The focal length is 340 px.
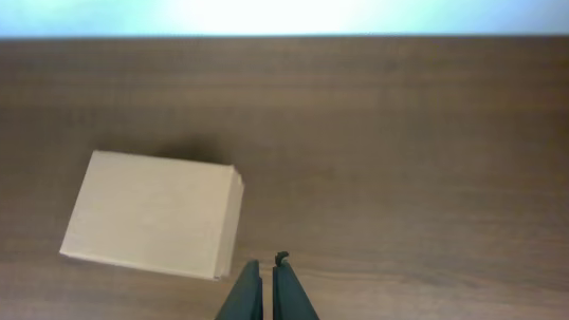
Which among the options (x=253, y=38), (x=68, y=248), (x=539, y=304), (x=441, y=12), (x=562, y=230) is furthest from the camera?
(x=253, y=38)

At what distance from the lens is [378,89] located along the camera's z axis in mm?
589

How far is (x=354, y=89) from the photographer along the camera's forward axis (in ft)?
1.938

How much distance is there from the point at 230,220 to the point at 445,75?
437mm

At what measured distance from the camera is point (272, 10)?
576mm

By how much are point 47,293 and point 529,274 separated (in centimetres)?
68.2

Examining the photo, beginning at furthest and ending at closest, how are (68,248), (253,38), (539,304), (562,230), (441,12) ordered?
(253,38) → (441,12) → (562,230) → (539,304) → (68,248)

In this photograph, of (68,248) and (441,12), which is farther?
(441,12)

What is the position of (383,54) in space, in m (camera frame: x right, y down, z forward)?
(0.175, -0.188, 0.613)

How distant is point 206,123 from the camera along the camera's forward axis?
57.7 cm

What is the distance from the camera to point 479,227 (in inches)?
19.87

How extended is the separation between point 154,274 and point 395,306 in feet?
1.114

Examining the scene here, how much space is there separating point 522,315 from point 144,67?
0.703 m

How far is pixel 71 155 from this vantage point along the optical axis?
0.563 m

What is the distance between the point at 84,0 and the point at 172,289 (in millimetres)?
502

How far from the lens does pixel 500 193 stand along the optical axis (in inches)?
20.52

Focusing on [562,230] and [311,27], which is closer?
[562,230]

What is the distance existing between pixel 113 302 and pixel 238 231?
0.203 meters

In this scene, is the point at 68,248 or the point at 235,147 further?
the point at 235,147

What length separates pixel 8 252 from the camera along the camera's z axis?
509 millimetres

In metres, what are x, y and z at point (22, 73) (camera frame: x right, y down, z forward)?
(-0.504, -0.167, 0.627)

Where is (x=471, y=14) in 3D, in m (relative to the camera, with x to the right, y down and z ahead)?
(0.308, -0.242, 0.572)

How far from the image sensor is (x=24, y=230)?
0.521 meters
